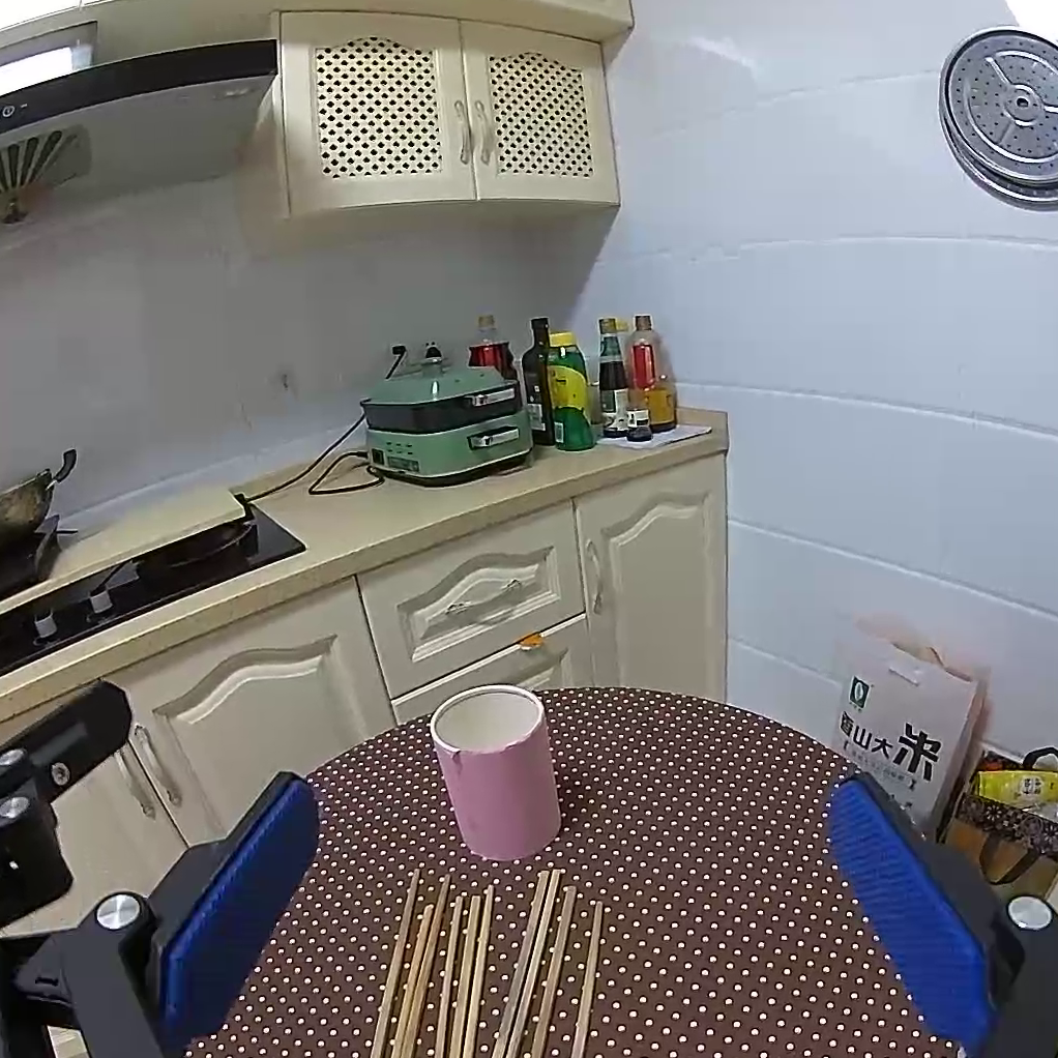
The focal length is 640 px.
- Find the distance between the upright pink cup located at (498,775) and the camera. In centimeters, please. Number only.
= 40.5
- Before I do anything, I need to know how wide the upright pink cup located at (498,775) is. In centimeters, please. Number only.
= 7.4
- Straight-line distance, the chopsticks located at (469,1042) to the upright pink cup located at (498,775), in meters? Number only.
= 0.175
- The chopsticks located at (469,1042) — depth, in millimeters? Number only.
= 303
